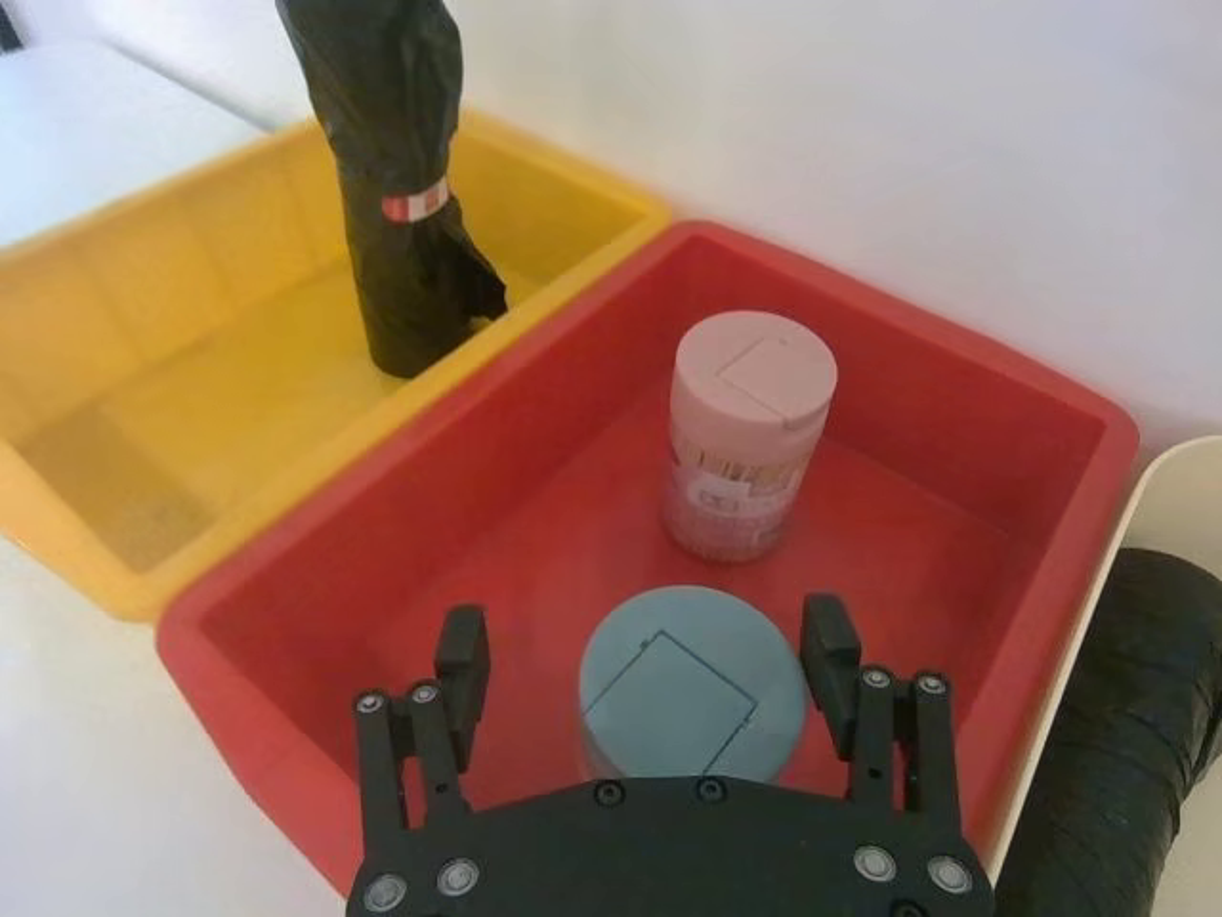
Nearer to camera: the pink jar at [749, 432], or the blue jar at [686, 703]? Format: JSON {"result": "blue jar"}
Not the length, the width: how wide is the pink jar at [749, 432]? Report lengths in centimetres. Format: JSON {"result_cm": 4.5}
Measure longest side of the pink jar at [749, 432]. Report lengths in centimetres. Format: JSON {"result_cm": 8.9}
